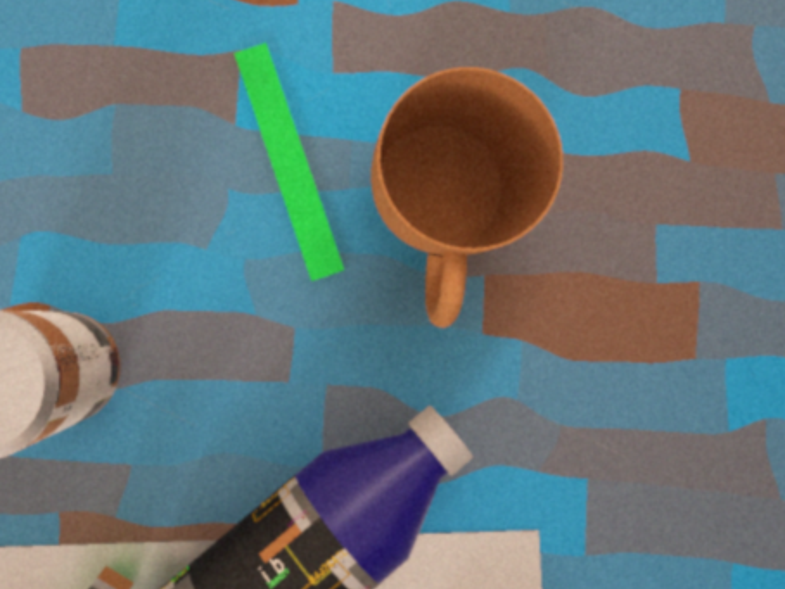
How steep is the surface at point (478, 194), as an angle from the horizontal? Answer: 0°
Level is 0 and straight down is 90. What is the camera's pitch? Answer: 84°
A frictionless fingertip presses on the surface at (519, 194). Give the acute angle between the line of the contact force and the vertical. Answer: 85°
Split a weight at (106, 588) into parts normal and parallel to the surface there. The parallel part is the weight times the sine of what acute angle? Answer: 90°
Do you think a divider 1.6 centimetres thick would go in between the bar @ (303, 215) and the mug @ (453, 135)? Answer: yes
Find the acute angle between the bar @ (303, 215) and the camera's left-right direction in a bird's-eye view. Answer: 71°
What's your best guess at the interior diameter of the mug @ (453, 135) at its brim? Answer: 7.4 centimetres
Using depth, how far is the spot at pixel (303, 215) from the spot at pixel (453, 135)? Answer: 8.5 centimetres
